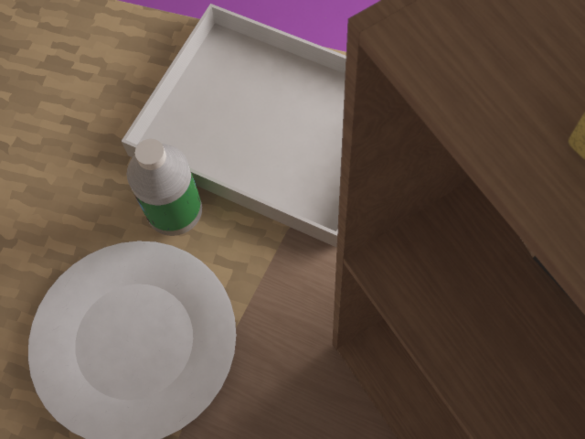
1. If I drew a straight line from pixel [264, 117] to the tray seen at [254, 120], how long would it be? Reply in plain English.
Roughly 1.3 cm in a straight line.
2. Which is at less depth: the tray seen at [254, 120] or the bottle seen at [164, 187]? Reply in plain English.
The bottle is closer.
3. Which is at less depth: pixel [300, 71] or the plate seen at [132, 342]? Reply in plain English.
The plate seen at [132, 342], by the look of it.
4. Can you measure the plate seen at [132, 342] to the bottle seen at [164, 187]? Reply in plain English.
Approximately 18.2 cm.
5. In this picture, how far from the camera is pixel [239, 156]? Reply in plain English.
Roughly 96.3 cm.
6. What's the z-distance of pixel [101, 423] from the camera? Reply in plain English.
83.1 cm or so.
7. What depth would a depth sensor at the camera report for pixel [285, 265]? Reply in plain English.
It's 90.8 cm away.
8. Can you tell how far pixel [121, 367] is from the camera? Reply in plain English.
It's about 86.3 cm away.
